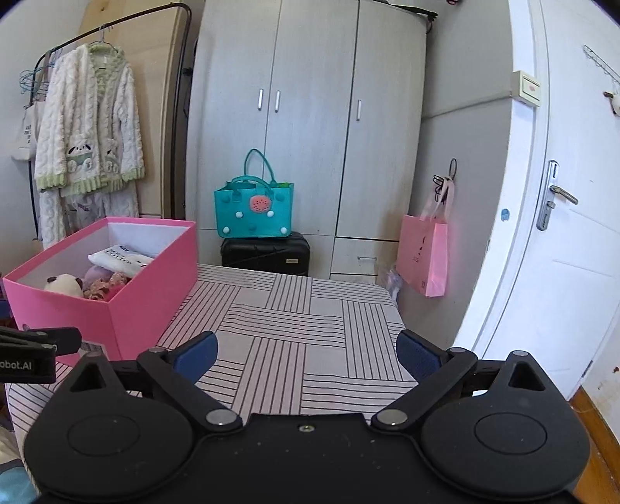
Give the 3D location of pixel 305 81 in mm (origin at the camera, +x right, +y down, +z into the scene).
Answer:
(-3, -763, 1006)

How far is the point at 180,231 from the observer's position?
45.9 centimetres

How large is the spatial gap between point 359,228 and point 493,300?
0.695 m

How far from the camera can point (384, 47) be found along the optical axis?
0.954m

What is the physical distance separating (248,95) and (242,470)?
4.059 feet

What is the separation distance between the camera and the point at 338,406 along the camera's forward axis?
27.7cm

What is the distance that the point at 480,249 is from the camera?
28.13 inches

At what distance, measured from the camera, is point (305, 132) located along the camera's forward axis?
1095mm

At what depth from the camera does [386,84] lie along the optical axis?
3.375 ft

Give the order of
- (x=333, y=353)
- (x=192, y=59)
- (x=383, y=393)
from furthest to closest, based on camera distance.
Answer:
1. (x=192, y=59)
2. (x=333, y=353)
3. (x=383, y=393)

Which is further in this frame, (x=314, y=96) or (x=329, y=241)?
(x=329, y=241)

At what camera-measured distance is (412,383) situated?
0.314m

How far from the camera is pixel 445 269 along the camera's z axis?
0.883 metres

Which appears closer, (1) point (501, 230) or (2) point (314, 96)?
(1) point (501, 230)

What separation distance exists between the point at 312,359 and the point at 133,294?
0.728ft

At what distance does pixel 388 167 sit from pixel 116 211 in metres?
1.271

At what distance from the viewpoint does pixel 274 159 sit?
1129 millimetres

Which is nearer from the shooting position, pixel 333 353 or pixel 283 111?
pixel 333 353

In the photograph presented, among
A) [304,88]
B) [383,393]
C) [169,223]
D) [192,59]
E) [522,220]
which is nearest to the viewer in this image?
[383,393]

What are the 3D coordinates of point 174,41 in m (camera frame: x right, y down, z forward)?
(-0.612, -1.058, 0.925)

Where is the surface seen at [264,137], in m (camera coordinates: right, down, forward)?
(-0.173, -0.536, 1.088)

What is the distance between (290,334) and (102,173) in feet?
3.418

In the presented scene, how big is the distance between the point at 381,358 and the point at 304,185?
0.958 m
